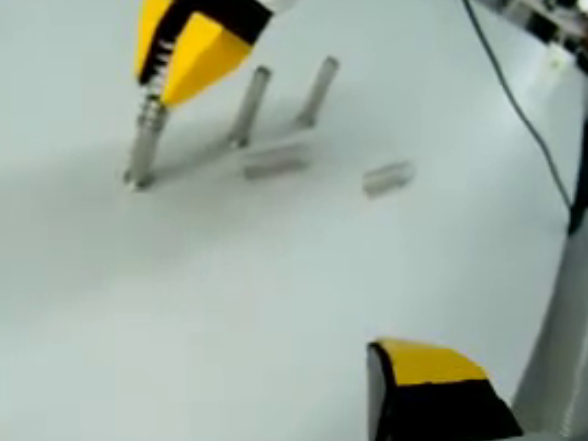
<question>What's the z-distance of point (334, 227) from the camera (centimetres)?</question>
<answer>29.7 centimetres.</answer>
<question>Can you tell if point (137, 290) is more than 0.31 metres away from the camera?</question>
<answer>No.</answer>
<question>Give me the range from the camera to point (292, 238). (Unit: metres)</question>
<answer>0.275 metres.</answer>
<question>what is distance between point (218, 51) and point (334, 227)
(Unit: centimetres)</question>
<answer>14.3 centimetres.</answer>
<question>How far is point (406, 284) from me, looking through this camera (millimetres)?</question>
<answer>287 millimetres.</answer>
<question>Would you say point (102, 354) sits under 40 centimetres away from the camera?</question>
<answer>Yes.</answer>
